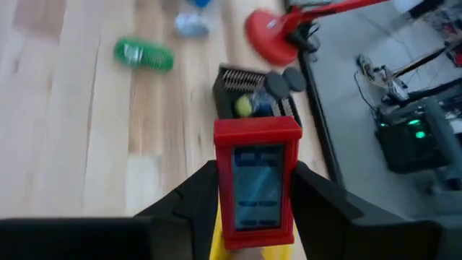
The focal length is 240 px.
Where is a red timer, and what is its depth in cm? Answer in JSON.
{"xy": [255, 141], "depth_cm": 9.0}
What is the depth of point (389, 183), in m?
2.483
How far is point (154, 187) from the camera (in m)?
0.299
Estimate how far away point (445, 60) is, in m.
3.486
